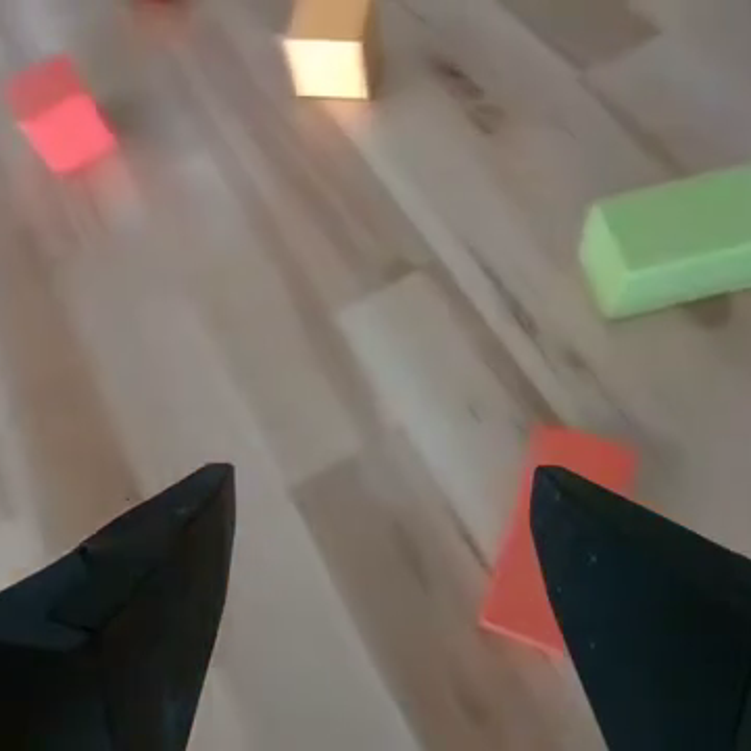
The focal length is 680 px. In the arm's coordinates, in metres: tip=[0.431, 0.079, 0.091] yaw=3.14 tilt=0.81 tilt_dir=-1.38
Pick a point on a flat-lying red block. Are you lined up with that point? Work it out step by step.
Flat-lying red block: at (520, 583)
Going straight down, the gripper lands at: (436, 590)
Gap right in the picture ~ 0.023 m
Gap up in the picture ~ 0.000 m
Picture right, in the arm's axes = (cos(yaw), sin(yaw)) = (cos(3.14), sin(3.14)) = (-1.000, 0.002)
Picture up, in the arm's axes = (-sin(yaw), cos(yaw)) = (-0.002, -1.000)
Move = gap right * picture right + gap up * picture up = 0.023 * (-1.000, 0.002) + 0.000 * (-0.002, -1.000) = (-0.023, 0.000) m
Goal = tip + move = (0.431, 0.079) + (-0.023, 0.000) = (0.408, 0.079) m
Distance to move = sqrt((-0.023)**2 + 0.000**2) = 0.023 m
Lined up (within 0.02 m)? 0.023 >= 0.02, so no
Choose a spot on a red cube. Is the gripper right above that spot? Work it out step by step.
Red cube: at (59, 115)
Going straight down, the gripper lands at: (436, 590)
Gap right in the picture ~ -0.139 m
Gap up in the picture ~ 0.187 m
Picture right, in the arm's axes = (cos(yaw), sin(yaw)) = (cos(3.14), sin(3.14)) = (-1.000, 0.002)
Picture up, in the arm's axes = (-sin(yaw), cos(yaw)) = (-0.002, -1.000)
Move = gap right * picture right + gap up * picture up = -0.139 * (-1.000, 0.002) + 0.187 * (-0.002, -1.000) = (0.139, -0.187) m
Goal = tip + move = (0.431, 0.079) + (0.139, -0.187) = (0.570, -0.108) m
Distance to move = sqrt(0.139**2 + (-0.187)**2) = 0.233 m
Lined up (within 0.02 m)? 0.233 >= 0.02, so no
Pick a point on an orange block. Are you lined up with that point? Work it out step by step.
Orange block: at (328, 53)
Going straight down, the gripper lands at: (436, 590)
Gap right in the picture ~ -0.028 m
Gap up in the picture ~ 0.203 m
Picture right, in the arm's axes = (cos(yaw), sin(yaw)) = (cos(3.14), sin(3.14)) = (-1.000, 0.002)
Picture up, in the arm's axes = (-sin(yaw), cos(yaw)) = (-0.002, -1.000)
Move = gap right * picture right + gap up * picture up = -0.028 * (-1.000, 0.002) + 0.203 * (-0.002, -1.000) = (0.028, -0.203) m
Goal = tip + move = (0.431, 0.079) + (0.028, -0.203) = (0.459, -0.124) m
Distance to move = sqrt(0.028**2 + (-0.203)**2) = 0.205 m
Lined up (within 0.02 m)? 0.205 >= 0.02, so no
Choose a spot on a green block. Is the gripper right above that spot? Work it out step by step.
Green block: at (699, 234)
Going straight down, the gripper lands at: (436, 590)
Gap right in the picture ~ 0.086 m
Gap up in the picture ~ 0.097 m
Picture right, in the arm's axes = (cos(yaw), sin(yaw)) = (cos(3.14), sin(3.14)) = (-1.000, 0.002)
Picture up, in the arm's axes = (-sin(yaw), cos(yaw)) = (-0.002, -1.000)
Move = gap right * picture right + gap up * picture up = 0.086 * (-1.000, 0.002) + 0.097 * (-0.002, -1.000) = (-0.086, -0.097) m
Goal = tip + move = (0.431, 0.079) + (-0.086, -0.097) = (0.345, -0.018) m
Distance to move = sqrt((-0.086)**2 + (-0.097)**2) = 0.130 m
Lined up (within 0.02 m)? 0.130 >= 0.02, so no
